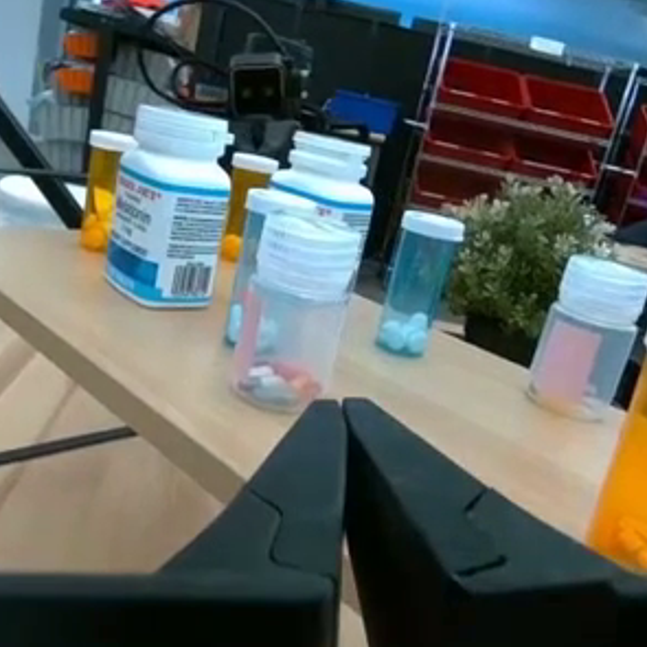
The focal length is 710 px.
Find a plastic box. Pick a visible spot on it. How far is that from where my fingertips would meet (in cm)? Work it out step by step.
Where the fingertips would meet: at (337, 424), depth ≈ 10.9 cm
Plastic box: at (569, 106), depth ≈ 411.0 cm
Forward = object depth − fingertip depth = 411.0 − 10.9 = 400.1 cm
Right of the fingertips ≈ 174.3 cm
Down from the fingertips ≈ -116.8 cm
Total distance = √(forward² + right² + down²) = √(400.1² + 174.3² + (-116.8)²) = 451.8 cm
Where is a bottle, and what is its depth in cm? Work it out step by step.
Pixel: (174, 187)
Opposite edges: (153, 306), (186, 112)
Size in the image = √((186 − 153)² + (306 − 112)²) = 197 px
Physical size ≈ 8.2 cm
Depth = focal length × physical size / size in the image = 710 × 8.2 / 197 = 29.6 cm
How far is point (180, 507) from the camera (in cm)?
42.4
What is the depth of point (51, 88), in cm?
267.6
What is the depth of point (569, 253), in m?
0.601
